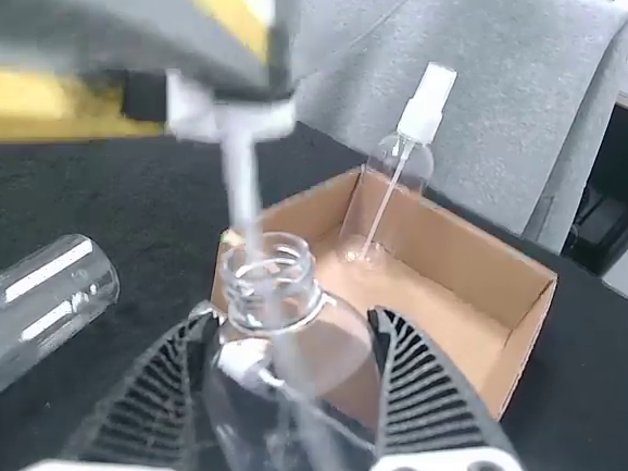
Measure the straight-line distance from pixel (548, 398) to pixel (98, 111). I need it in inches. 11.8 inches
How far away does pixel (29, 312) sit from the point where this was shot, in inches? 8.5 inches
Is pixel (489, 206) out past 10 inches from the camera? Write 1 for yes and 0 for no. 1
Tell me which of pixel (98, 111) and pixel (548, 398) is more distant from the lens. pixel (548, 398)
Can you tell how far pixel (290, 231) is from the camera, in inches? 12.9 inches
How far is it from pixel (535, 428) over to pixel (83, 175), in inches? 12.9 inches
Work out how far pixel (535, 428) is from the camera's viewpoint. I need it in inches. 10.9 inches
